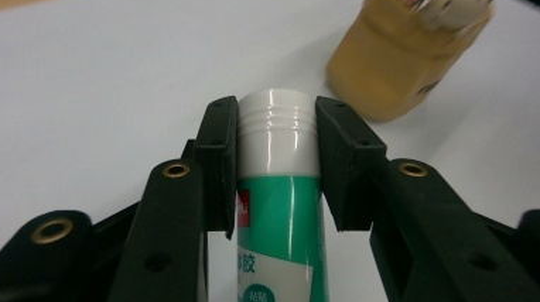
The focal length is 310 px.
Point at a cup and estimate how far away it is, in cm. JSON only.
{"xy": [392, 58], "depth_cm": 18.2}
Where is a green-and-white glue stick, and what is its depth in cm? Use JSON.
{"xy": [280, 206], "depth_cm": 8.6}
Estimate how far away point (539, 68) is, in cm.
29.2
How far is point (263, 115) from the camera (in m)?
0.096
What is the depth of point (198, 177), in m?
0.073
